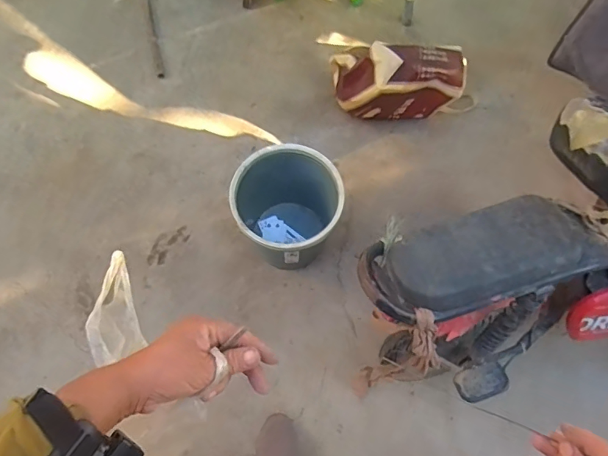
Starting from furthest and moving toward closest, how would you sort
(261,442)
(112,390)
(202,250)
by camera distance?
(202,250)
(261,442)
(112,390)

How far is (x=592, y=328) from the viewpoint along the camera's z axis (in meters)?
0.962

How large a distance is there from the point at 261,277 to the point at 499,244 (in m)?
0.720

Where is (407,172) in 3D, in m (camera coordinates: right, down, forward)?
(0.326, -0.170, 1.475)

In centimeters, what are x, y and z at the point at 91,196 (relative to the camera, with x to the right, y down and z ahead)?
(-64.1, -9.0, 141.9)

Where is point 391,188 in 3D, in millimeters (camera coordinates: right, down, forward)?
(275, -121, 1467)

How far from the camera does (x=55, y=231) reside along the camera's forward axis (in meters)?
1.387

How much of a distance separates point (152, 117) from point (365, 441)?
1.156 m

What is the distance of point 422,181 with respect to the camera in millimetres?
1479

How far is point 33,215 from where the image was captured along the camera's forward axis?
1407 mm

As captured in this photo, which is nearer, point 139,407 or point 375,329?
point 139,407

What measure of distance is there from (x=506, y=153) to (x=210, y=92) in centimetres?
97.7

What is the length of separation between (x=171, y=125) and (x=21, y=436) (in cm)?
128.7

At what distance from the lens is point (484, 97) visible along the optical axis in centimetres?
158.4

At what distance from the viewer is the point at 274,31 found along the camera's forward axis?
5.504ft

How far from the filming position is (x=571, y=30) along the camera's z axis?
115.7cm

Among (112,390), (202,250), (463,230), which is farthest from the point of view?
(202,250)

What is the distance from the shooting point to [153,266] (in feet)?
4.367

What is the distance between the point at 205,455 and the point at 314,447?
0.273 meters

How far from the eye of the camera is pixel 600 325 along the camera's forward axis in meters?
0.962

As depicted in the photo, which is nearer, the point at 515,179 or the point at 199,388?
the point at 199,388

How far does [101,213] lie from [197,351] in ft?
3.707

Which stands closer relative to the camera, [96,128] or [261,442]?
[261,442]
